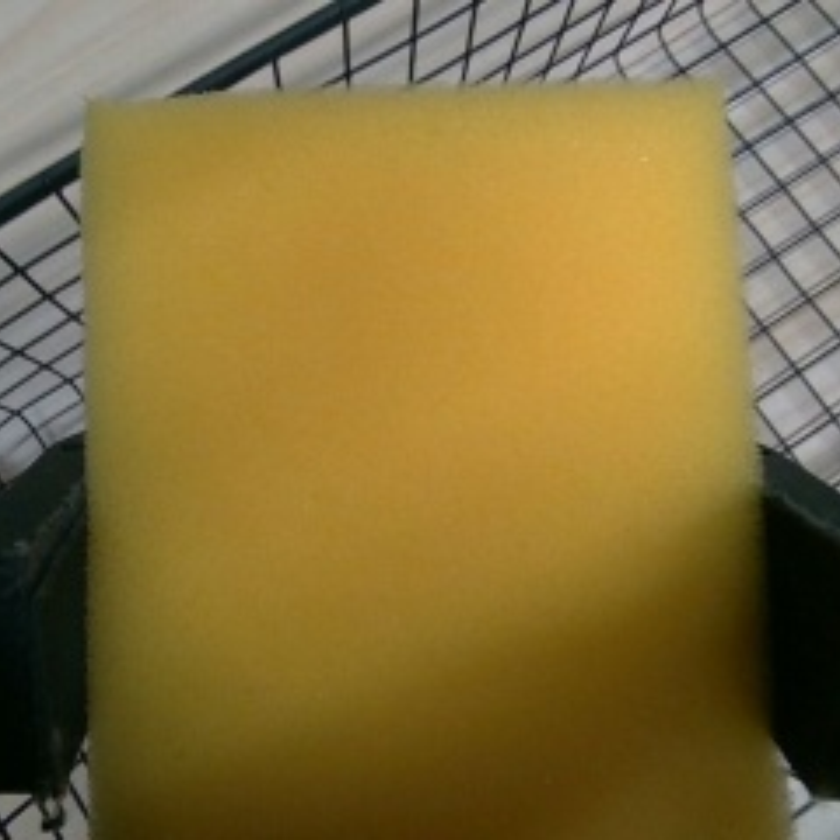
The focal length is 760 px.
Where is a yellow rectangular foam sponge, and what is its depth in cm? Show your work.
Pixel: (425, 484)
Edge pixels: (91, 469), (753, 461)
Apparent size = sqrt((753 - 91)^2 + (469 - 461)^2) = 662 px
True size ≈ 6.7 cm
Distance = focal length * true size / apparent size = 760 * 6.7 / 662 = 7.7 cm
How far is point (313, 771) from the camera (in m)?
0.07
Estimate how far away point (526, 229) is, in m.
0.08
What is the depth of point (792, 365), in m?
0.18
